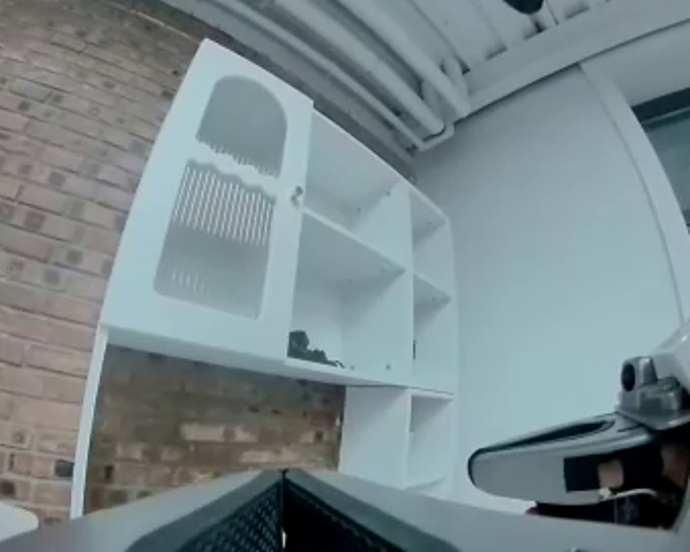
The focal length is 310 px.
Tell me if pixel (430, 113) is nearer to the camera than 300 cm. Yep
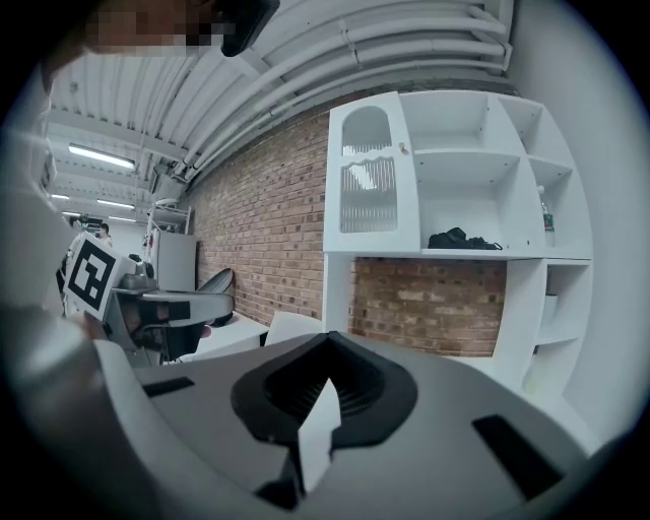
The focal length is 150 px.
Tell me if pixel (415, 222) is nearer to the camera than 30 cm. Nope
